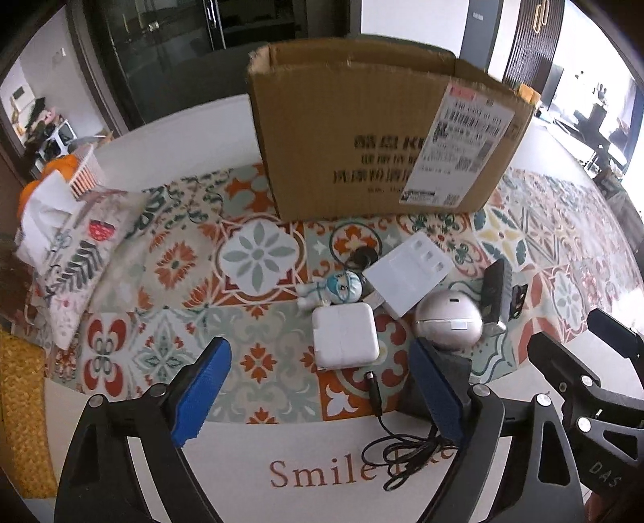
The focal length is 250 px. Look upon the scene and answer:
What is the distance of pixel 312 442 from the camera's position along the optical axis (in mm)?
155

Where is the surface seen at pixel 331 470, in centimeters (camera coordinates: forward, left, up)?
(14.3, -0.9, -14.8)

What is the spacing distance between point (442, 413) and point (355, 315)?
10.5 cm

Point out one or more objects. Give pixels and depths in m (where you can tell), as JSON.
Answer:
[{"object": "white square charger", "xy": [346, 336], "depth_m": 0.165}, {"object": "open cardboard box", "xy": [362, 133], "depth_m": 0.154}, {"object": "small blue-haired figurine", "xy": [338, 288], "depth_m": 0.187}, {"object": "patterned tissue cover", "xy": [81, 258]}, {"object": "yellow woven mat", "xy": [20, 402]}, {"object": "white flat adapter", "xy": [407, 274], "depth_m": 0.197}]

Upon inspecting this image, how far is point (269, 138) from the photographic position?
0.501ft

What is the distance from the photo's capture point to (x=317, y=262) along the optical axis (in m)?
0.23

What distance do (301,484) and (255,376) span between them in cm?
9.7

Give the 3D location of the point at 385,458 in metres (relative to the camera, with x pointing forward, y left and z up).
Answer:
(0.135, -0.047, -0.131)

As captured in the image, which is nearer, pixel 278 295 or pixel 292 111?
pixel 292 111

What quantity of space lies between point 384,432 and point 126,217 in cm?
35.9

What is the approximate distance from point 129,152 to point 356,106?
51.4cm

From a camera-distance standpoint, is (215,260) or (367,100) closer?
(367,100)

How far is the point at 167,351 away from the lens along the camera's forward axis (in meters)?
0.19

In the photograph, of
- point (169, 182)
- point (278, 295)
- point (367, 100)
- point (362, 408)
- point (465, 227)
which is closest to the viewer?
point (367, 100)

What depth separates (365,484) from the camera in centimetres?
13.6

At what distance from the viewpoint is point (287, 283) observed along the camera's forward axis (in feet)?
0.71

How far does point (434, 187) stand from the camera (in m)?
0.21

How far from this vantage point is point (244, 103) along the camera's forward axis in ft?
1.34
